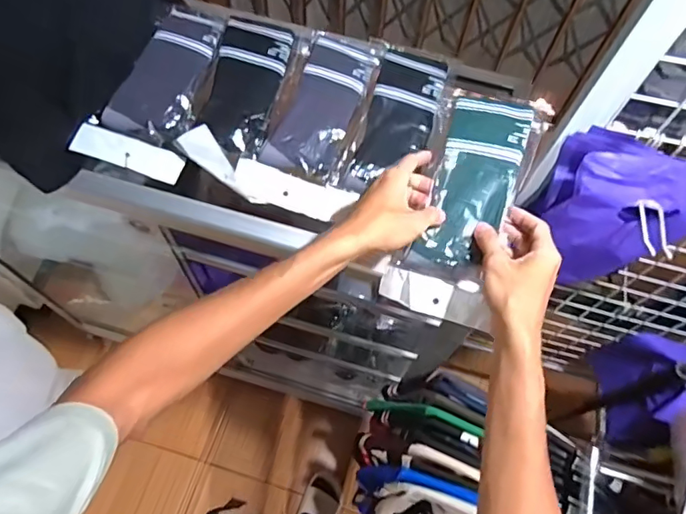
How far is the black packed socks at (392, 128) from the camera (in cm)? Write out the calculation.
Edge pixels: (411, 52), (359, 193)
Physical size ≈ 19.9 cm
Size in the image = √((411 − 359)² + (193 − 52)²) = 150 px
Focal length ≈ 500 px
Depth = focal length × physical size / size in the image = 500 × 19.9 / 150 = 66.3 cm
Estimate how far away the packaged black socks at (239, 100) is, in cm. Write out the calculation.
Edge pixels: (274, 23), (231, 165)
Physical size ≈ 20.0 cm
Size in the image = √((274 − 231)² + (165 − 23)²) = 148 px
Depth = focal length × physical size / size in the image = 500 × 20.0 / 148 = 67.6 cm
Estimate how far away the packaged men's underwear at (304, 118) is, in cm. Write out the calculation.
Edge pixels: (347, 37), (290, 211)
Physical size ≈ 24.6 cm
Size in the image = √((347 − 290)² + (211 − 37)²) = 183 px
Depth = focal length × physical size / size in the image = 500 × 24.6 / 183 = 67.2 cm
